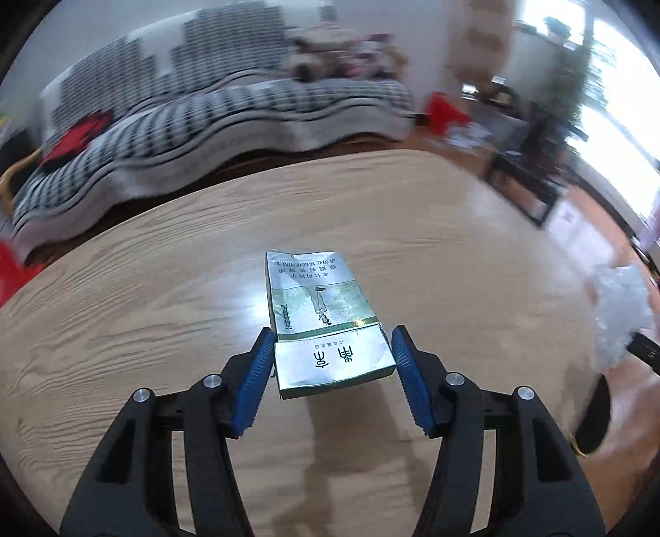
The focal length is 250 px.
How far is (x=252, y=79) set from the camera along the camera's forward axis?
85.8cm

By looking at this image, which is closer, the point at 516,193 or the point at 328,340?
the point at 328,340

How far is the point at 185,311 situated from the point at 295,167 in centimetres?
27.9

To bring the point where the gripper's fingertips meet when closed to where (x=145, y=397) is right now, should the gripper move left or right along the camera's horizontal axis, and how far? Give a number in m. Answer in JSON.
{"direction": "left", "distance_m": 0.059}

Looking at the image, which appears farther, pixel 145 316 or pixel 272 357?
pixel 145 316

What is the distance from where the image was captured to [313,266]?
162mm

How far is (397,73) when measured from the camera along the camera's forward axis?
76.9 cm

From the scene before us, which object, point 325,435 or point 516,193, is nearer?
point 325,435

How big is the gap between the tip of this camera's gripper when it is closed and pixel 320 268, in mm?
46

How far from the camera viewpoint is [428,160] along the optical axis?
0.439 meters

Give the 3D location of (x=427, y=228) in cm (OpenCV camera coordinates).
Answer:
(12.3, -5.1, 30.8)

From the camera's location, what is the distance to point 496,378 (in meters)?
0.186

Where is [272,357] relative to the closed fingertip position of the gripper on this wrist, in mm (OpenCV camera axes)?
(-25, 5, -25)

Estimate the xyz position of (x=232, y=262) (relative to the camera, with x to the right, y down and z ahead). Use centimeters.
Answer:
(-10.7, -0.6, 26.1)

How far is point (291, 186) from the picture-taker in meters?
0.353

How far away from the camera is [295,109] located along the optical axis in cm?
65.2

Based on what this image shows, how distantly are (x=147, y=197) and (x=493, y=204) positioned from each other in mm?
854

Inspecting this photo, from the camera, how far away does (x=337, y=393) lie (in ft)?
0.601

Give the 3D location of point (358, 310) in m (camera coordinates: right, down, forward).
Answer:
(0.014, 0.022, 0.131)

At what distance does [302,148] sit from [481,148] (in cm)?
180.2

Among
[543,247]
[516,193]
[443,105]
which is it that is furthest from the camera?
[443,105]

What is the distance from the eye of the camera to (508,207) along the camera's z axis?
362 millimetres

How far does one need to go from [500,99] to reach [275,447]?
289.2 centimetres

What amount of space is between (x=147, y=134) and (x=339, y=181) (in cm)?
61.6

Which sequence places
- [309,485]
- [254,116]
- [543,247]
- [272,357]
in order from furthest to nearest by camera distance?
[254,116], [543,247], [309,485], [272,357]

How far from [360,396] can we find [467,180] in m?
0.413

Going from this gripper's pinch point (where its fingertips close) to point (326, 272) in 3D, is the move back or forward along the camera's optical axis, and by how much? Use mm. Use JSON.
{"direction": "forward", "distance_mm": 27}
